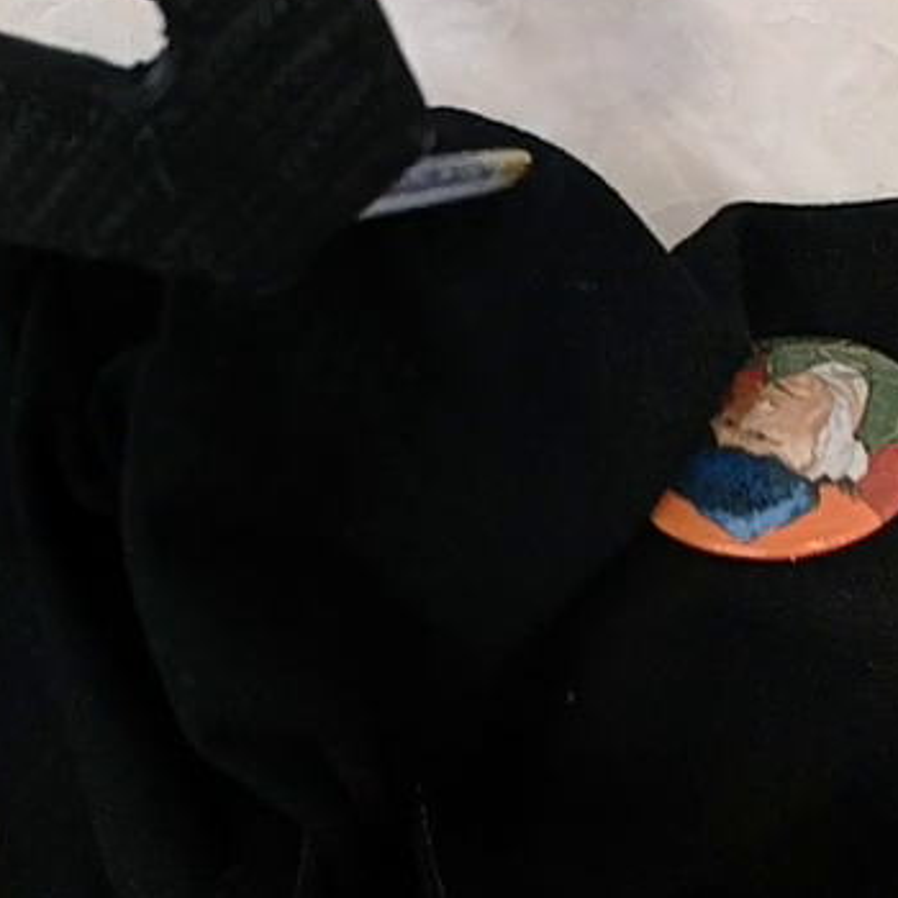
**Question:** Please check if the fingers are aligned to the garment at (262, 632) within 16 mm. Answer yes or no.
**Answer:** No

